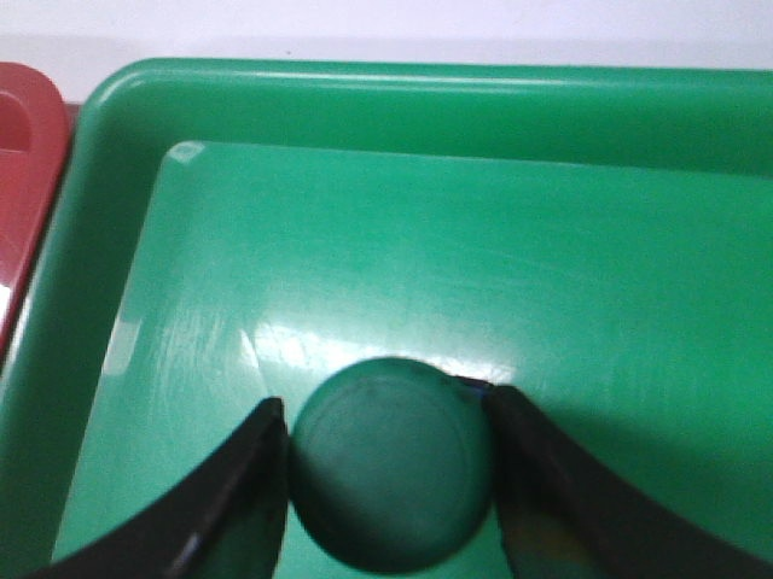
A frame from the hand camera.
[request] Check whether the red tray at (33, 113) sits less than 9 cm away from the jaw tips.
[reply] no
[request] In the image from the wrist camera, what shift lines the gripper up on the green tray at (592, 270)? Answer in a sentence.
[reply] Jog 6.0 cm to the right and 1.1 cm up.
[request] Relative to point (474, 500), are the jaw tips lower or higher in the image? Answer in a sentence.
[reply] In the image, the jaw tips appear higher than point (474, 500).
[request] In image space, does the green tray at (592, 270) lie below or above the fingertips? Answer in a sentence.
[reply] In the frame, the green tray at (592, 270) is above the fingertips.
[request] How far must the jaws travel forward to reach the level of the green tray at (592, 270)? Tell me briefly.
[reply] 6.6 cm in the pointing direction.
